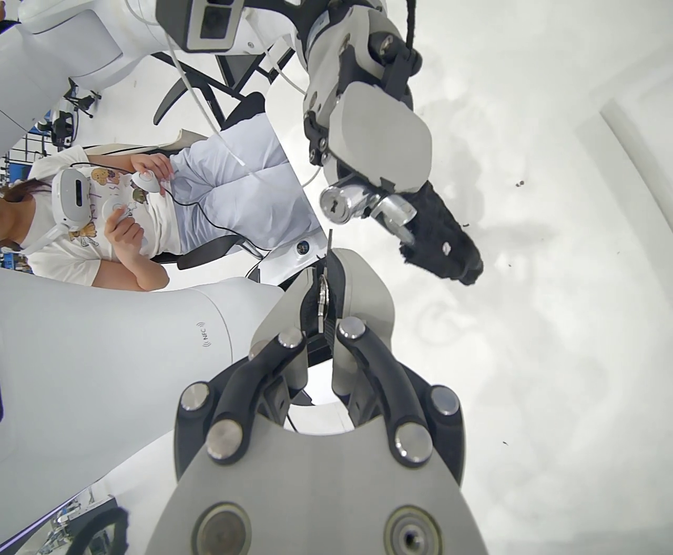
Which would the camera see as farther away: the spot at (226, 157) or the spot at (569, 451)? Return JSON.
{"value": "spot at (226, 157)"}
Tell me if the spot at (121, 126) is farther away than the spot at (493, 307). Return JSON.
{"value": true}
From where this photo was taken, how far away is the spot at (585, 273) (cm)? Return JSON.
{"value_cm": 28.5}
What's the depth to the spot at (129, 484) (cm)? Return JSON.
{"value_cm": 202.1}
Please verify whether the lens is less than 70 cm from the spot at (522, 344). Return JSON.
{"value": true}
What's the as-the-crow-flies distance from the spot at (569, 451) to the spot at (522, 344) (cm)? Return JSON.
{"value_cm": 15.5}
